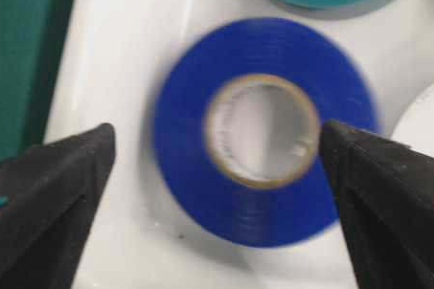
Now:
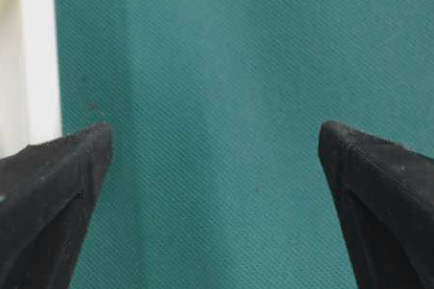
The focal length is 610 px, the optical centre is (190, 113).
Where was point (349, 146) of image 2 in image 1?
on the gripper
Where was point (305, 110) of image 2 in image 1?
out of view
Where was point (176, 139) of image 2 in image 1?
out of view
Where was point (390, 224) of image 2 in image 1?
on the gripper
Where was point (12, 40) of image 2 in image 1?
out of view
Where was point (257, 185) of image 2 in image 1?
out of view
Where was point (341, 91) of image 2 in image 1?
out of view
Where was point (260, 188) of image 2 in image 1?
out of view
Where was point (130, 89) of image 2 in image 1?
out of view
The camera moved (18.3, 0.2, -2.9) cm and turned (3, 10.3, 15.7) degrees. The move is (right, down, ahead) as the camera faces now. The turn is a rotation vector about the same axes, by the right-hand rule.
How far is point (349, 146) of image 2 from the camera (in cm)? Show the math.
Match in image 1: it moves with the camera, so can't triangulate
Depth ≈ 13.3 cm
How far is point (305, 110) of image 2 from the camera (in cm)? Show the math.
Match in image 1: out of view, so can't triangulate
Depth ≈ 21.8 cm
